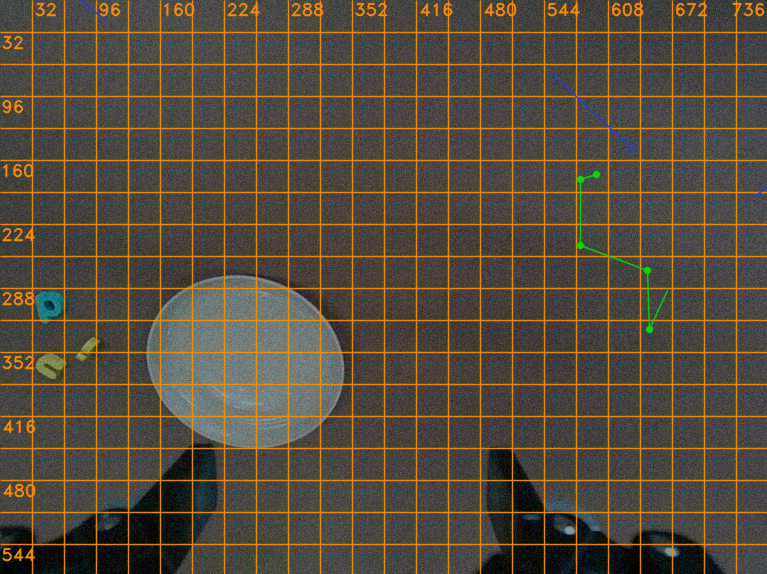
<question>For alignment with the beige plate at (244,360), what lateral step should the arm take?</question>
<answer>135 mm left.</answer>
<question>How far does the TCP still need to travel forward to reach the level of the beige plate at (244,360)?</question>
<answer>322 mm.</answer>
